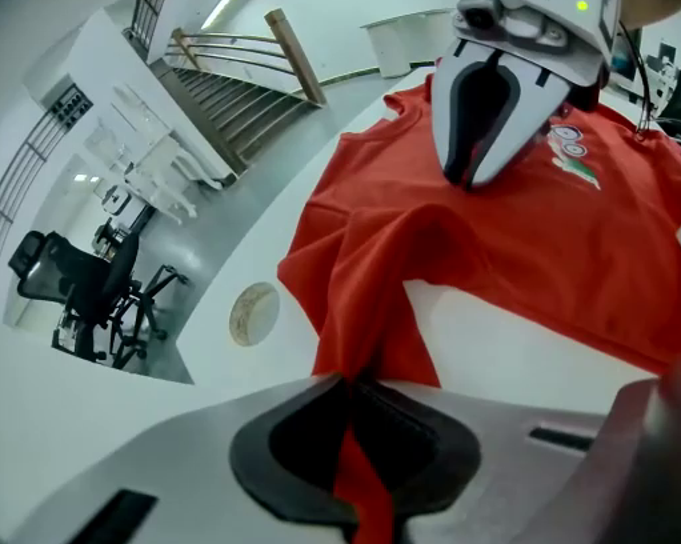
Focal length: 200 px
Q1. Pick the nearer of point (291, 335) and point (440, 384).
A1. point (440, 384)

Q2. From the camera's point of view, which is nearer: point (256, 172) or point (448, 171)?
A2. point (448, 171)

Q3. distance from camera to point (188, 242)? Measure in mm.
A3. 1528 mm

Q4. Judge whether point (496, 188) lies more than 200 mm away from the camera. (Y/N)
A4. N

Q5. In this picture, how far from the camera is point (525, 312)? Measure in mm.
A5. 90 mm

